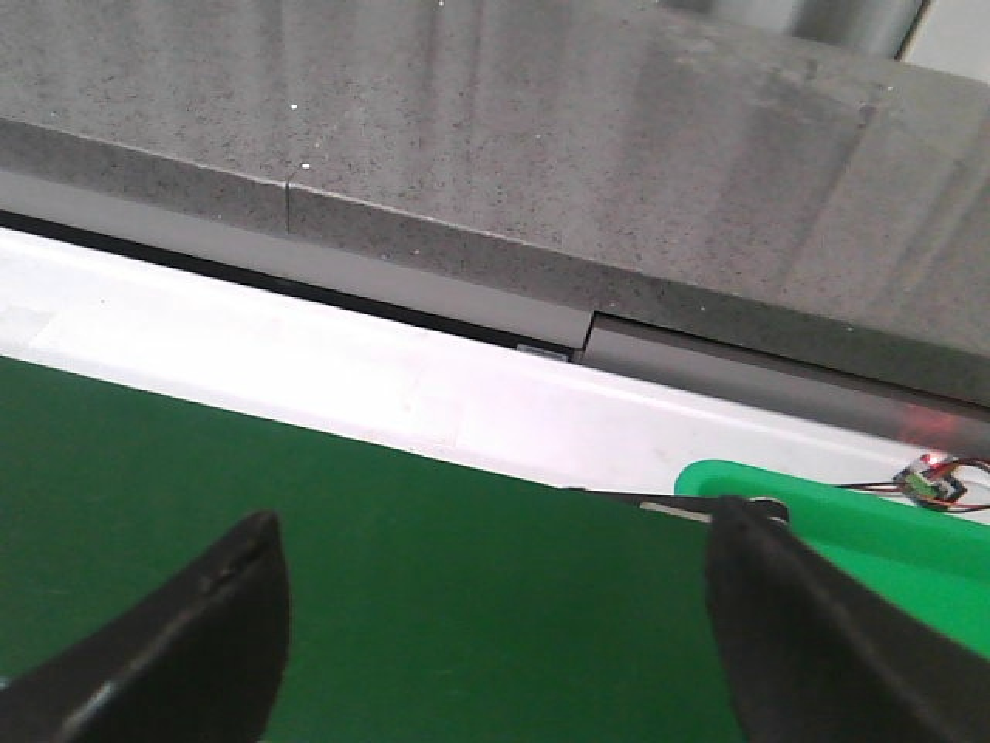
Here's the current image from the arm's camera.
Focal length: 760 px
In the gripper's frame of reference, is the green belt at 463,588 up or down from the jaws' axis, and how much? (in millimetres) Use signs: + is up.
-141
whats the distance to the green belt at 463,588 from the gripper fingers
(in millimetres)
226
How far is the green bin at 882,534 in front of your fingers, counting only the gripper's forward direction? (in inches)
11.8
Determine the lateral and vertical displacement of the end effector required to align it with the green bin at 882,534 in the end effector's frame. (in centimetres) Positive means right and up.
[+23.1, -19.4]
